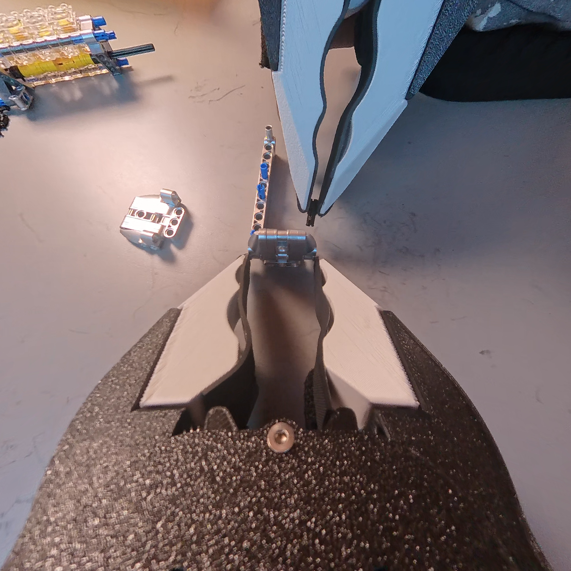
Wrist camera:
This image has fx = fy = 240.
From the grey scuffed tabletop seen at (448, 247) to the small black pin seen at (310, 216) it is 3.9 inches.
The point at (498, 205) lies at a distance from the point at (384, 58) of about 5.5 inches.
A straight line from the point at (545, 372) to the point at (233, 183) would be 9.2 inches long.
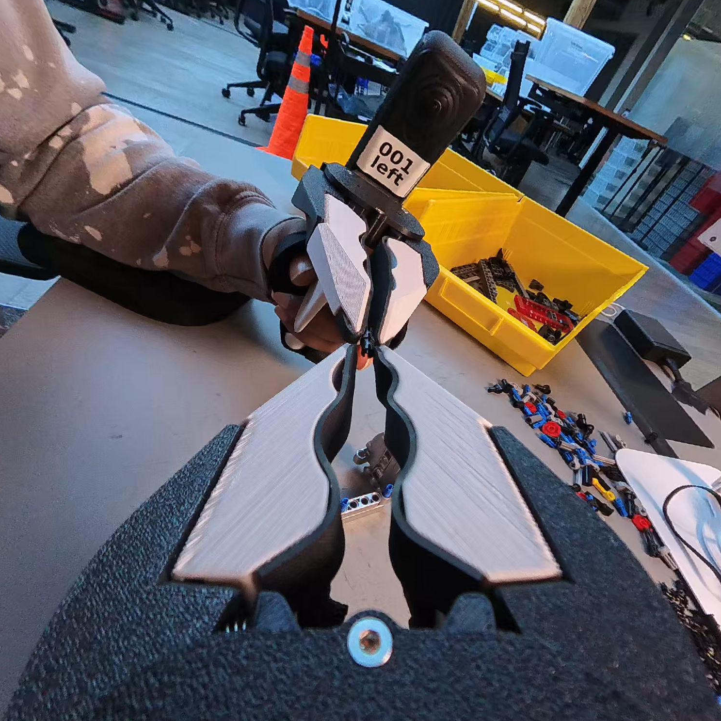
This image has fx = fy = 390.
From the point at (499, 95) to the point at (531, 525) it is 195.7 inches.
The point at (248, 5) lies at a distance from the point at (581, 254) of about 149.3 inches.
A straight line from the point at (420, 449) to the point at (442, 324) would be 15.3 inches long.
